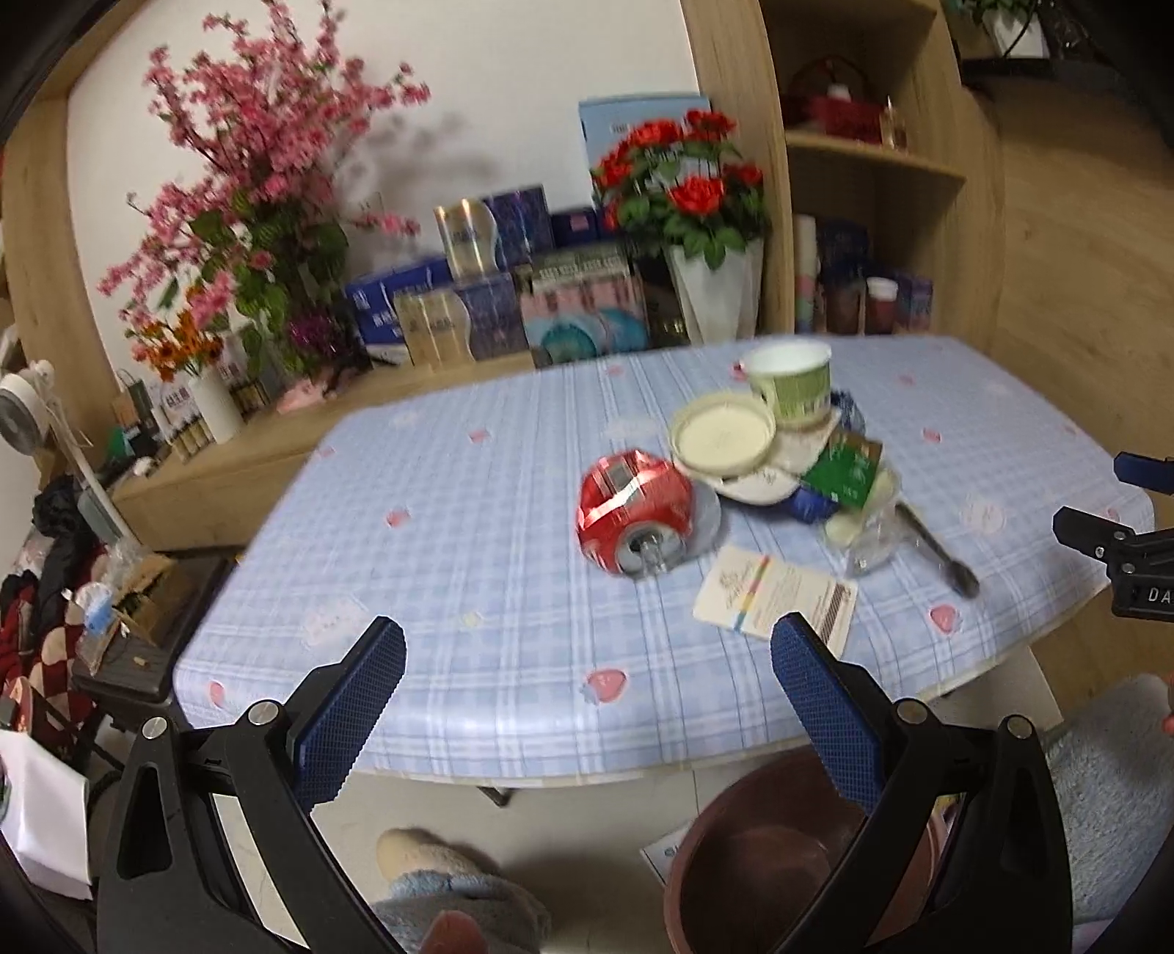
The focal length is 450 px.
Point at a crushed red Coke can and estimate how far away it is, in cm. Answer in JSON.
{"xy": [633, 521], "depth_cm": 32.1}
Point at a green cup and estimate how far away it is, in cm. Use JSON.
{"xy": [789, 376], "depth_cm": 33.8}
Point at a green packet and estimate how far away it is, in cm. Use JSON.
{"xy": [841, 475], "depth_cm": 31.8}
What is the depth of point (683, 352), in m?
0.683
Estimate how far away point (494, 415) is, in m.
0.609
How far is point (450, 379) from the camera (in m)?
0.847
